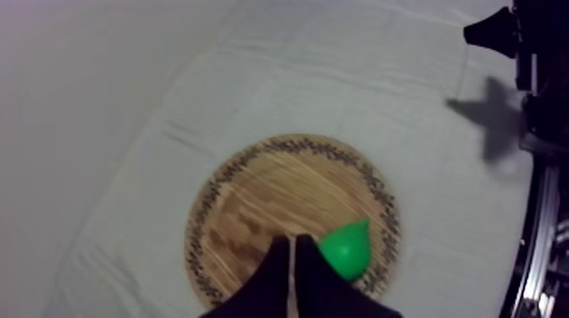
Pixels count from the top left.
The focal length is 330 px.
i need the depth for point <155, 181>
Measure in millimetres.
609 millimetres

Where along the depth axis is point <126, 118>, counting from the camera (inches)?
24.4 inches

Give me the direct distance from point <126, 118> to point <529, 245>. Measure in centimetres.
75.1 centimetres

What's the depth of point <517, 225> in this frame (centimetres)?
38.1 centimetres

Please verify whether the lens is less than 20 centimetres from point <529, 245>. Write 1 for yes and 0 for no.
0

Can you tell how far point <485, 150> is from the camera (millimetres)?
445 millimetres

